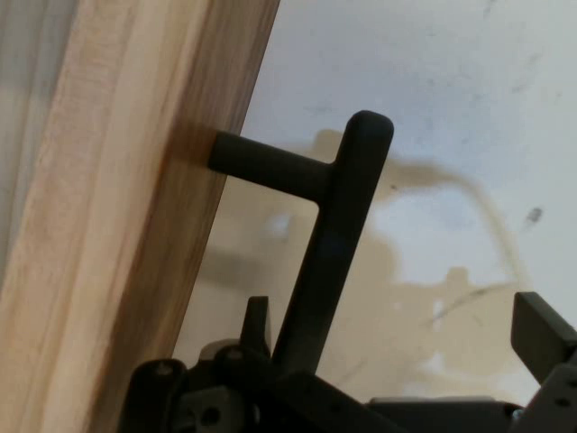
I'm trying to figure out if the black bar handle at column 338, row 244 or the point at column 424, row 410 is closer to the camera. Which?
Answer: the point at column 424, row 410
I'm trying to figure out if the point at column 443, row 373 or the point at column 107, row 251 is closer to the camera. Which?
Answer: the point at column 107, row 251
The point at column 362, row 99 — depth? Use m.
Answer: 0.244 m
